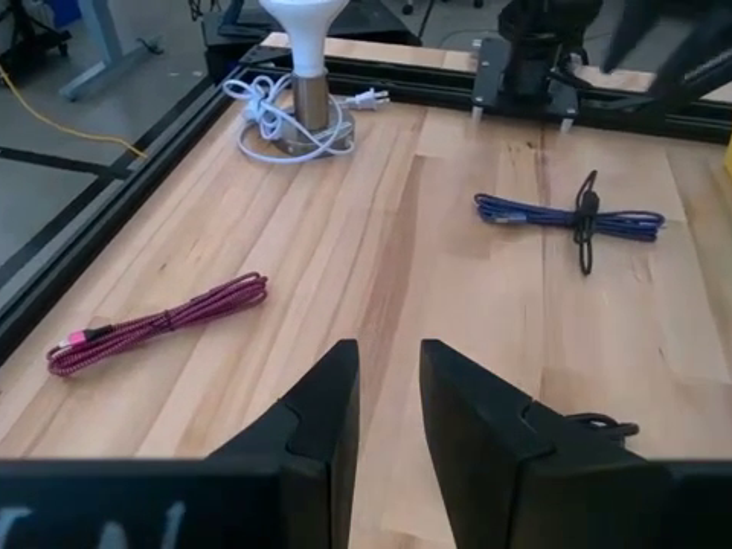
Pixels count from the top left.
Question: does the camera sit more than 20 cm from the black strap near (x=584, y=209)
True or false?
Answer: True

